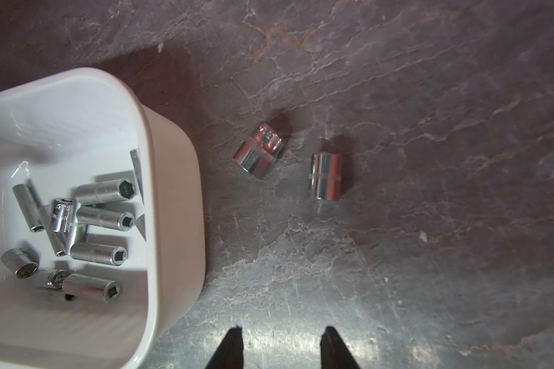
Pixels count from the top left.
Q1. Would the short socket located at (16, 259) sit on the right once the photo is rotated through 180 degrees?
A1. yes

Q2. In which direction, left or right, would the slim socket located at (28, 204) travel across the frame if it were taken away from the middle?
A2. left

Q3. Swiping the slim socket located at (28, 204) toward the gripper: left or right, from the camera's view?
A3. right

